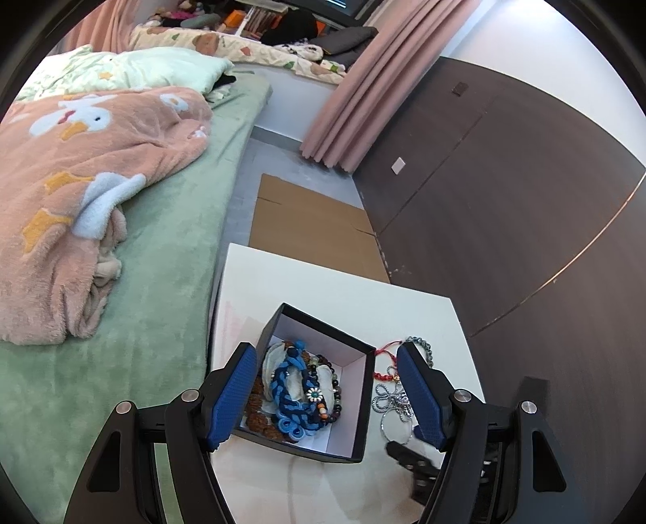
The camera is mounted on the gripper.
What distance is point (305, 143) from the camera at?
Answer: Somewhere near 143.1 centimetres.
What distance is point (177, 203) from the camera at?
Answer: Somewhere near 29.3 centimetres.
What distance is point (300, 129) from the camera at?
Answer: Somewhere near 146.1 centimetres.
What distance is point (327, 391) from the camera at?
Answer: Somewhere near 21.6 centimetres.
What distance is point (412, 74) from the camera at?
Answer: Somewhere near 104.6 centimetres.
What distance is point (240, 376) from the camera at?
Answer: Somewhere near 9.0 centimetres.
